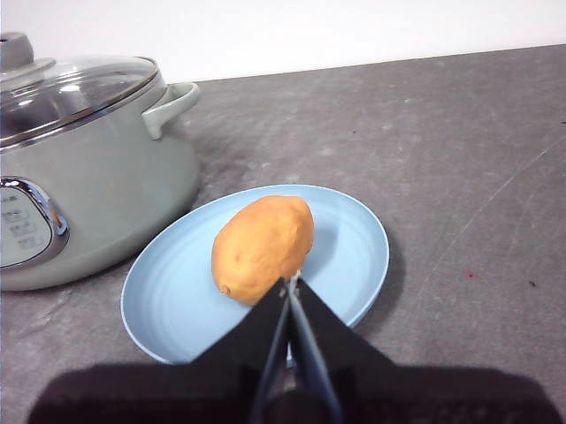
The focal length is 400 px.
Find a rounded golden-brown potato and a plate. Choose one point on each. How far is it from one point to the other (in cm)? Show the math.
Rounded golden-brown potato: at (262, 246), depth ≈ 26.7 cm
Plate: at (175, 313), depth ≈ 29.5 cm
Difference in the image plane ≈ 8.4 cm
Depth difference = 29.5 - 26.7 = 2.8 cm
Total distance = √(difference in the image plane² + depth difference²) = √(8.4² + 2.8²) = 8.9 cm
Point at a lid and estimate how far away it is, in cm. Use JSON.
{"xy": [28, 97], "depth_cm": 36.5}
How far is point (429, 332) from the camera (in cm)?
24.7
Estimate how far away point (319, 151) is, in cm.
48.1
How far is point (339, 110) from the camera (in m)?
0.572
